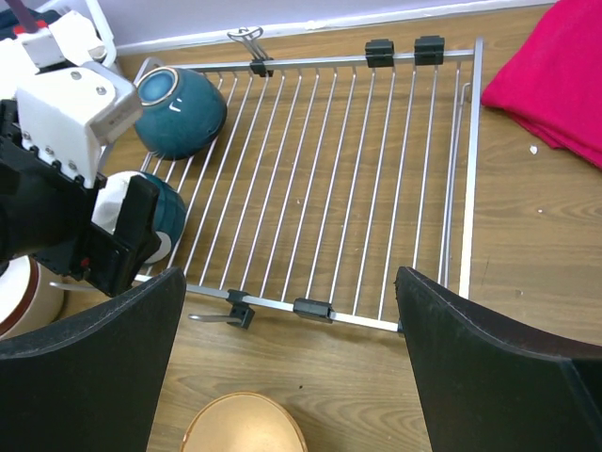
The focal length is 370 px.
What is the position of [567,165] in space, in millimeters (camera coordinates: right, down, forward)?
(276, -65, 382)

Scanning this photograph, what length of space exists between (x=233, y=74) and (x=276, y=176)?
19.0 centimetres

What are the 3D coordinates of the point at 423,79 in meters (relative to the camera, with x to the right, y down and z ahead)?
(0.156, -0.193, 0.477)

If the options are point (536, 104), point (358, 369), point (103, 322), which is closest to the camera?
point (103, 322)

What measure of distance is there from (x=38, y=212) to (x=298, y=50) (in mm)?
461

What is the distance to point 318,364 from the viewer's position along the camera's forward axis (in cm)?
36.6

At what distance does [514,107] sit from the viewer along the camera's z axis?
400 mm

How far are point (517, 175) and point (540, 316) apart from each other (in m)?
0.150

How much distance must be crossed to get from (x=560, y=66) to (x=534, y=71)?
27mm

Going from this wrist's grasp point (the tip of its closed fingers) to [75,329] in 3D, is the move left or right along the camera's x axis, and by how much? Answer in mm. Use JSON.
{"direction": "left", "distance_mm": 49}

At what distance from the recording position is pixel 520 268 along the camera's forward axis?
353 millimetres

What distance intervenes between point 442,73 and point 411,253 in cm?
25.0

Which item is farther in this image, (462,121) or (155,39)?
(155,39)

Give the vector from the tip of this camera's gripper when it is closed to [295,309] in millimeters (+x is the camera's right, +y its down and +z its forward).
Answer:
(0, 48, 159)

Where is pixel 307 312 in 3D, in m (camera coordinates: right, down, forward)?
(0.003, 0.069, 0.306)

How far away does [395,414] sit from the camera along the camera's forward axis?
0.331 meters

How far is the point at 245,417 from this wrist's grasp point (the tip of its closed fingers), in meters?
0.238

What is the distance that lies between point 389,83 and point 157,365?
1.531 feet

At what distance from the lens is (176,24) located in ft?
2.144

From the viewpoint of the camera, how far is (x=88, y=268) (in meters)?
0.288

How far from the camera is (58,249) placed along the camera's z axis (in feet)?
0.880

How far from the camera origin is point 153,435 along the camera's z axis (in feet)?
1.248

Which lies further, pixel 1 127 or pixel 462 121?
pixel 462 121

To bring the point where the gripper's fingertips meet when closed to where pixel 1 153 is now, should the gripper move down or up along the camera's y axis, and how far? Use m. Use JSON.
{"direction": "up", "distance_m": 0.071}

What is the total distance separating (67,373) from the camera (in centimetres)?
7.7

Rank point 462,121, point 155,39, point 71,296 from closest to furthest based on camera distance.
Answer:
1. point 462,121
2. point 71,296
3. point 155,39

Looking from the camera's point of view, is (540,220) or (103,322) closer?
(103,322)
